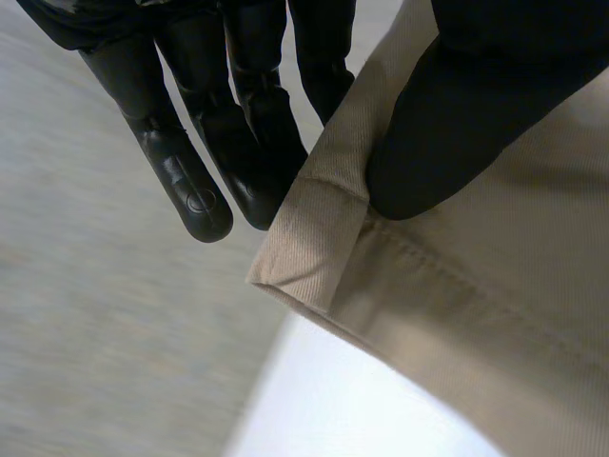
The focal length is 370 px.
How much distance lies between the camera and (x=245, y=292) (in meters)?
0.605

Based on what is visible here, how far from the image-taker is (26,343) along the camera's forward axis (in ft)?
1.644

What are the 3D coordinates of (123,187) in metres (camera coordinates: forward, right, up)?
(0.542, -0.266, 0.065)

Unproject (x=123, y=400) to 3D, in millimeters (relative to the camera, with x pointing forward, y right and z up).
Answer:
(543, -267, -247)

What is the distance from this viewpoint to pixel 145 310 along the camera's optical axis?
1.814 feet

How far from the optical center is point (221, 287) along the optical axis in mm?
592

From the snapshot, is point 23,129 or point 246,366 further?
point 246,366

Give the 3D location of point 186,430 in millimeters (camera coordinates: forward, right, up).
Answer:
(573, -185, -308)

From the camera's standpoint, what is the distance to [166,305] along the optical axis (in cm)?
56.3

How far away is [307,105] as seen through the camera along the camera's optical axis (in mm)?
639

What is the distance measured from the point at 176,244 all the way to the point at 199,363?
189 mm

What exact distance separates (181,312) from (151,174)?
0.213 m

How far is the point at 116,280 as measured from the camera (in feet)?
1.770

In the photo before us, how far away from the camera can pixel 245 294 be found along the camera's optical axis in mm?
605

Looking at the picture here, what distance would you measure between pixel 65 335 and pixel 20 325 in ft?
0.182

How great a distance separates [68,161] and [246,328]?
1.175 feet

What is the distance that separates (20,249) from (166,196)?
202 millimetres

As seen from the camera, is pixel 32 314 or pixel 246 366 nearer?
pixel 32 314

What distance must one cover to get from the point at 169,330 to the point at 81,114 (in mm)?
337

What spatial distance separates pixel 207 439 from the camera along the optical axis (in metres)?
0.582
